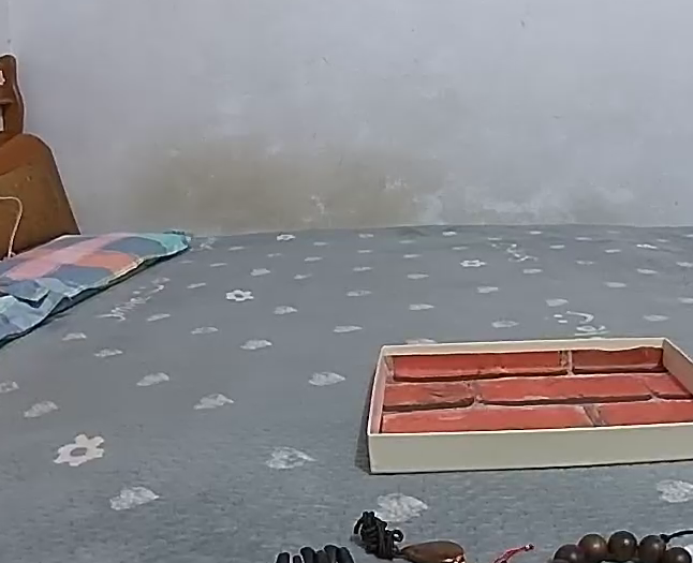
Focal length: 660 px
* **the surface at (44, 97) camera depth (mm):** 1830
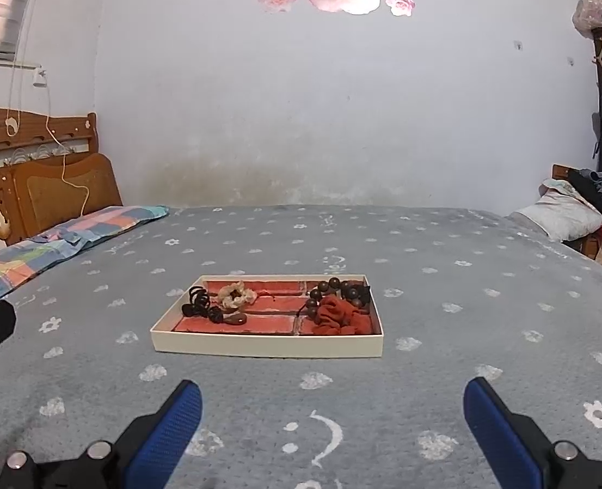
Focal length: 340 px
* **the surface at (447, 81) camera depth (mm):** 1502
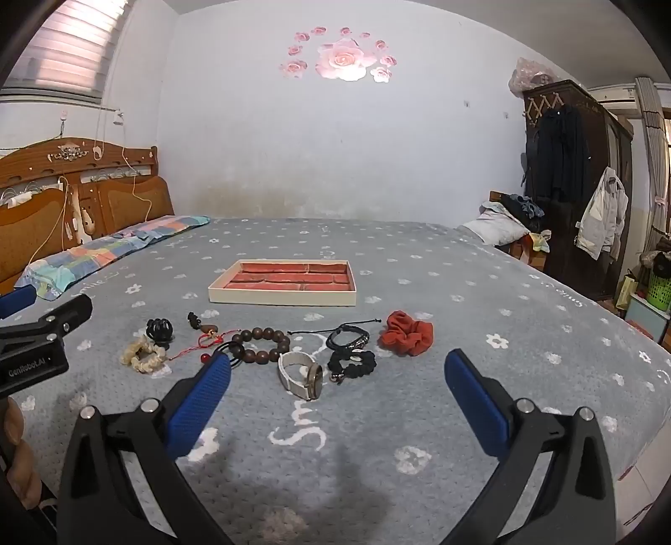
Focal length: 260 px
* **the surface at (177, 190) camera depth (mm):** 1671
